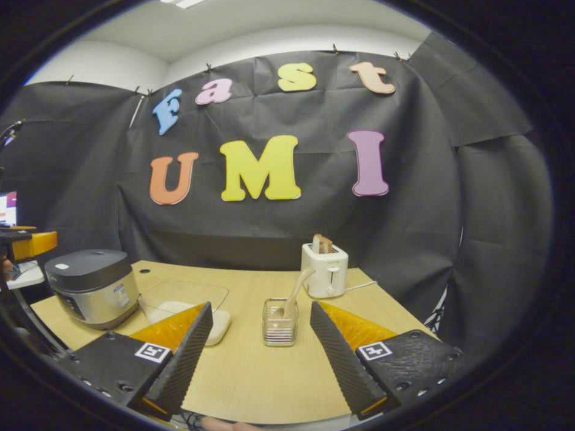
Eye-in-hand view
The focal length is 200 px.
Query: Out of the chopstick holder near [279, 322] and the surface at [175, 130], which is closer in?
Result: chopstick holder near [279, 322]
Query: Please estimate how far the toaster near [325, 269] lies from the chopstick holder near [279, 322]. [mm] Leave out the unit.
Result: 265
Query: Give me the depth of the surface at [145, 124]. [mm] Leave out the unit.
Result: 919
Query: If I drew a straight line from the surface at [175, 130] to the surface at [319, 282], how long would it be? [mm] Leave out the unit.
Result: 1115
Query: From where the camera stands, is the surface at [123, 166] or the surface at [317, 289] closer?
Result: surface at [317, 289]
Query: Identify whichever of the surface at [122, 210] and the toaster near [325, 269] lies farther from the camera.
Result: surface at [122, 210]
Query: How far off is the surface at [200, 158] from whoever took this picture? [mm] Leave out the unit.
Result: 887
